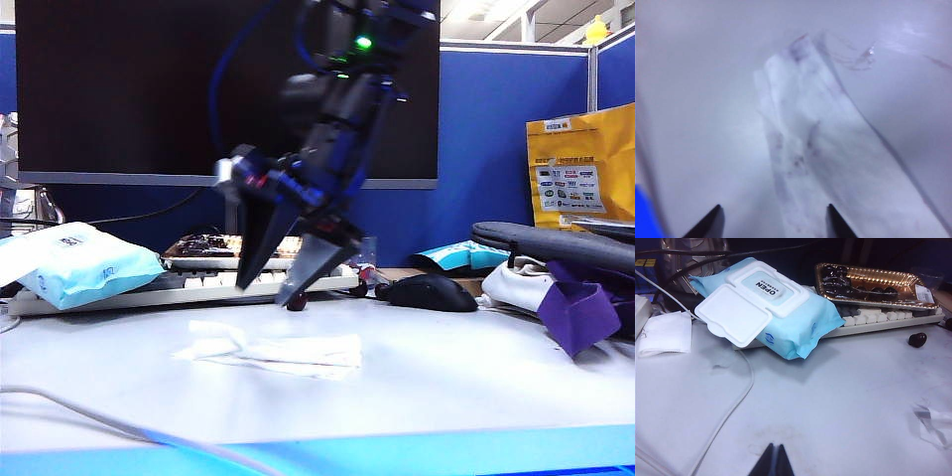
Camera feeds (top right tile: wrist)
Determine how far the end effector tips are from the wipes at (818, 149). Roughly 0.064 meters.
